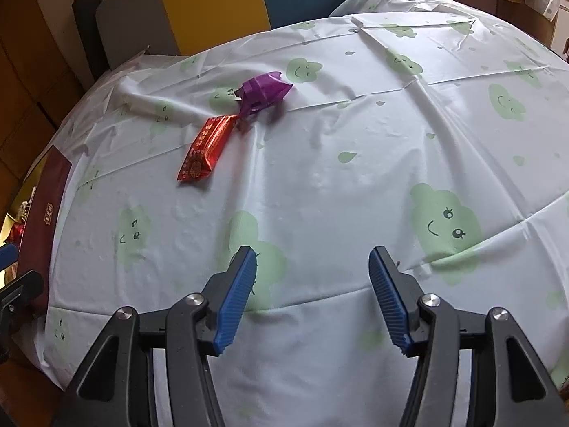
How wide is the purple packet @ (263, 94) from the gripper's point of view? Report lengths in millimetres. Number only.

49

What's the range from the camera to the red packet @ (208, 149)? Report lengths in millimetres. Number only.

196

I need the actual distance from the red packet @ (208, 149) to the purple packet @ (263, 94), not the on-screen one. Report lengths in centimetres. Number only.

7.3

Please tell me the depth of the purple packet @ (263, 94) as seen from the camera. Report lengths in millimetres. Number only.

220

